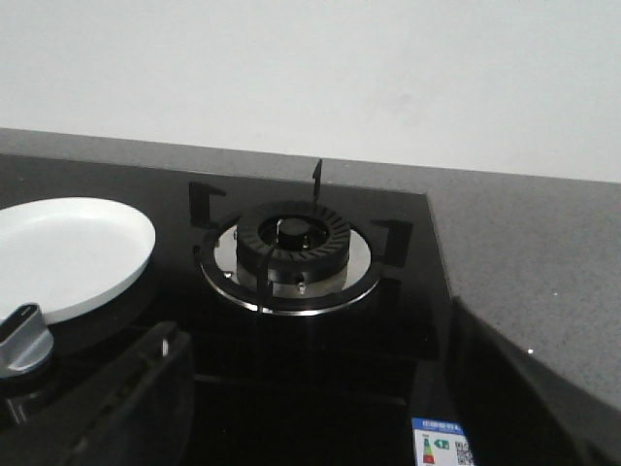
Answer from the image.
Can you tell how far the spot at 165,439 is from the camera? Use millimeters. The depth is 99 millimeters.
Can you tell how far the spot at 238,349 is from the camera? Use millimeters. The depth is 360 millimeters.
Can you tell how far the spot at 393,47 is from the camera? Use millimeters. The depth is 622 millimeters.
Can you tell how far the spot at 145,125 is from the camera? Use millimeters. The depth is 710 millimeters.
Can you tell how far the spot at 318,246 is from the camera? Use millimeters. The depth is 446 millimeters.
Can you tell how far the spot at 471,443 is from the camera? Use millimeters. The depth is 101 millimeters.
